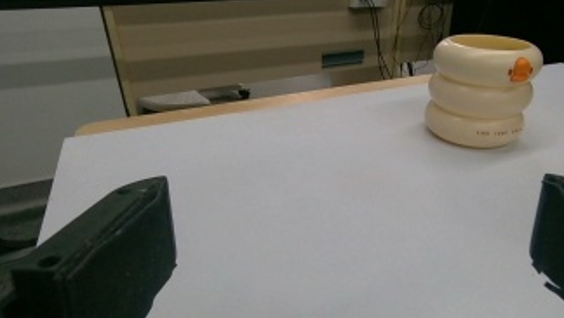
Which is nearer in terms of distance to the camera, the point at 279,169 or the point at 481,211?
the point at 481,211

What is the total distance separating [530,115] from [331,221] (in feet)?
1.122

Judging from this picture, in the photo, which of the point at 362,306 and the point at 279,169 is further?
the point at 279,169

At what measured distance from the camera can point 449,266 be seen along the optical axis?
0.235 meters

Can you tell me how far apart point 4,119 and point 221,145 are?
48.82 inches

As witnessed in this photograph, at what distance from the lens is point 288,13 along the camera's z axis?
1492 millimetres

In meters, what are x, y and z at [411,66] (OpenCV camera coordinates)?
(0.636, -0.451, 1.811)

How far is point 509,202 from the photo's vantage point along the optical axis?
29.3cm

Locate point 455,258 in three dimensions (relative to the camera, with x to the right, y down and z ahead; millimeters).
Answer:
(115, 66, 241)

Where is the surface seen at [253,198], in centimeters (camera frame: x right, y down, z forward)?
(-2.3, 3.3, 31.3)

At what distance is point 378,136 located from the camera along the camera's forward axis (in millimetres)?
413

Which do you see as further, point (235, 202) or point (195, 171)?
point (195, 171)

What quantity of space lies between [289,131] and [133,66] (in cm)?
115.4

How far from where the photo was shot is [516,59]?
1.074ft

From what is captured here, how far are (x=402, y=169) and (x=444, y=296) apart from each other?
15.3 centimetres

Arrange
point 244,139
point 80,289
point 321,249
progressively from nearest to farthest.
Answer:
point 80,289 → point 321,249 → point 244,139

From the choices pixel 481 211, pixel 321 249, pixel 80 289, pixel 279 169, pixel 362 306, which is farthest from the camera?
pixel 279 169

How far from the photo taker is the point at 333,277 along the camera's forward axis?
23.3 cm

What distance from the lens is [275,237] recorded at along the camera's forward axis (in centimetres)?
26.9

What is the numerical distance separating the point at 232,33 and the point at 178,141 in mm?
1147

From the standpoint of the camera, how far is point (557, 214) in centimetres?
7.8

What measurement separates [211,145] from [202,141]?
0.015 metres

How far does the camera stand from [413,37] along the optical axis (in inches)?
68.24
